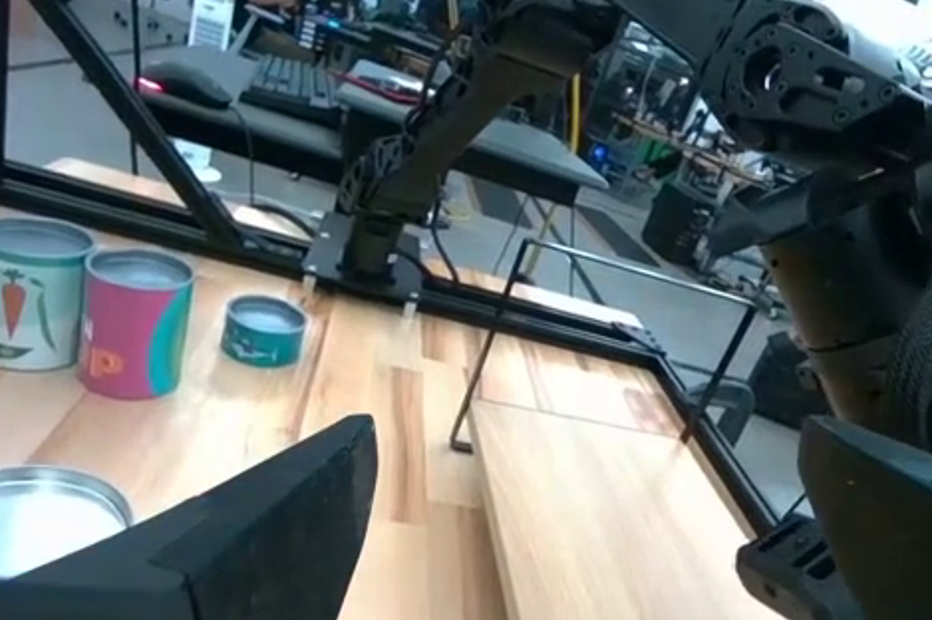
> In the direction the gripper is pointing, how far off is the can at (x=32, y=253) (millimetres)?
About 291 mm.
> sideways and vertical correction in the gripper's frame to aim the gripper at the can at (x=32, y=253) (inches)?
Left: 12.8 in / down: 1.5 in.
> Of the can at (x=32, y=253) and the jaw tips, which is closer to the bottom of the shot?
The jaw tips.
